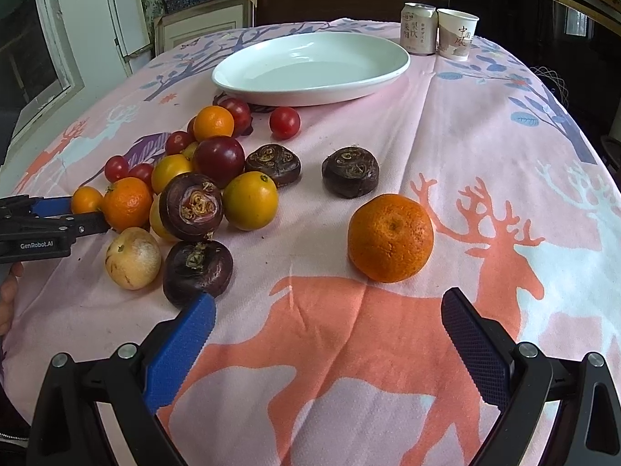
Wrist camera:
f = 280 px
Operator: Dragging the paper cup to the right in the image: toward the centre or away from the centre?
1. away from the centre
2. toward the centre
Robot: 1
Operator: To make the orange seen at x=390, y=232 as far from the camera as the paper cup, which way would the orange seen at x=390, y=232 need to move, toward the camera or away from the camera?
1. toward the camera
2. away from the camera
Robot: 2
Operator: With depth measured from the camera, does `depth(the paper cup) > depth(the orange seen at x=390, y=232)` hold?
1. yes
2. no
Robot: 1
Operator: If the paper cup were shoved to the left across the picture, would it head toward the edge or the middle?
1. the edge
2. the middle
Robot: 2
